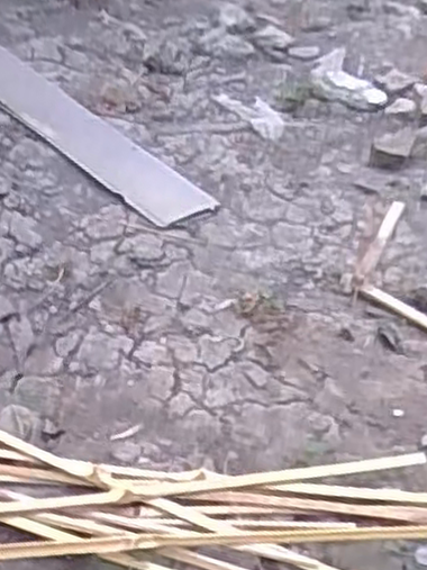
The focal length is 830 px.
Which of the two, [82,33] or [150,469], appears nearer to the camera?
[150,469]

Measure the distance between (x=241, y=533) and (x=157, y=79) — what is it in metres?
0.95

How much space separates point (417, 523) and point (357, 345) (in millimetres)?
290

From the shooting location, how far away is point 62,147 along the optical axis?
1388mm

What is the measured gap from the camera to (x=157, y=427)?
1.01m

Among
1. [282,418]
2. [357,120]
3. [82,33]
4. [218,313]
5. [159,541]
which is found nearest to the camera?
[159,541]

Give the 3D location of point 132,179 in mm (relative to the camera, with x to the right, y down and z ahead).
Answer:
(-132, -168, 1356)

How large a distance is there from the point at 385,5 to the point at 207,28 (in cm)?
36.1

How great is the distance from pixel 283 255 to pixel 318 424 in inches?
12.29

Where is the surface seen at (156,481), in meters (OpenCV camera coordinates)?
(-0.063, 0.222, 0.922)

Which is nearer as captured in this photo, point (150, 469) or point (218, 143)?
point (150, 469)

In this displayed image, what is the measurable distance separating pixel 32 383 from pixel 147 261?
0.898 feet

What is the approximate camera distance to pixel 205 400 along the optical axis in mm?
1052

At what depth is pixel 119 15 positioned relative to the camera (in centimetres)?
177.4

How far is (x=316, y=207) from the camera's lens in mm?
1356

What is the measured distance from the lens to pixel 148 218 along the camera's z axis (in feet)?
4.19

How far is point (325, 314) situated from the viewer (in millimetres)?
1193

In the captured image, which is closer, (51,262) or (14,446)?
(14,446)

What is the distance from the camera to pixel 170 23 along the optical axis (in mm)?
1726

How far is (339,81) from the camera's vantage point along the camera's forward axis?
1576 millimetres

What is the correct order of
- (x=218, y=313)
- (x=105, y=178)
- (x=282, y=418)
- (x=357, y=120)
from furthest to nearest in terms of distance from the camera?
(x=357, y=120) → (x=105, y=178) → (x=218, y=313) → (x=282, y=418)

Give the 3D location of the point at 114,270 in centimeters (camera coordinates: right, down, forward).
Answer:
(-14.3, -2.1, 119.6)

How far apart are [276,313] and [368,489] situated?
30.9 cm
